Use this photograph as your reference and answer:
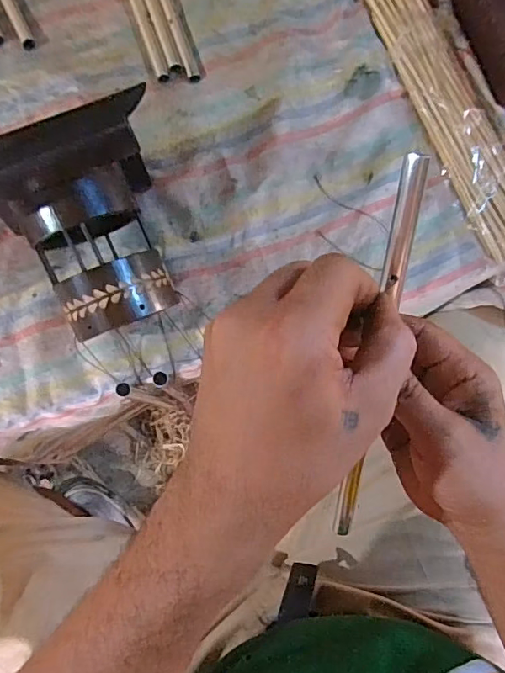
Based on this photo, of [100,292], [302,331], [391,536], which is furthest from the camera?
[391,536]

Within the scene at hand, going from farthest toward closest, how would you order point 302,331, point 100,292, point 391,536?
point 391,536 → point 100,292 → point 302,331

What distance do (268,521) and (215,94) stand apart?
0.397 metres

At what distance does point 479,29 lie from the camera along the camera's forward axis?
0.459 m

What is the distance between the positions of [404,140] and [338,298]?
0.333 meters

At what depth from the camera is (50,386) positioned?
16.73 inches

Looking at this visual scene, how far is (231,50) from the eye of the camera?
1.569 ft

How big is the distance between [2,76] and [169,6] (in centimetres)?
15.3

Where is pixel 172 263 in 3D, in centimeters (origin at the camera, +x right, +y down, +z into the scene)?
(-6.5, -5.8, 44.3)

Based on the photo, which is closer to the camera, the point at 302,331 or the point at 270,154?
the point at 302,331

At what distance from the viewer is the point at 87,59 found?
1.552 feet

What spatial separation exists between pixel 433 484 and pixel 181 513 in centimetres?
13.5

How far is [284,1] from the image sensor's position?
482mm

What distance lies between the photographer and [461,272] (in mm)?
446

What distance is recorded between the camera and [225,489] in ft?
0.646

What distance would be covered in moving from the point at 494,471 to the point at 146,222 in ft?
1.109

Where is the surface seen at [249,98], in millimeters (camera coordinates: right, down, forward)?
(0, -203, 471)

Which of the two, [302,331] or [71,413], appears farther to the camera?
[71,413]

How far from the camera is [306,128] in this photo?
0.464 meters

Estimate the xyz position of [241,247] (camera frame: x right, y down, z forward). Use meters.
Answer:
(-0.008, -0.073, 0.449)

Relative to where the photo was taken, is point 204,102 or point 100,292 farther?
point 204,102

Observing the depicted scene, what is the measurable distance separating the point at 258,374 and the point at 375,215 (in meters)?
0.317

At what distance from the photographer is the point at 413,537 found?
43.0cm
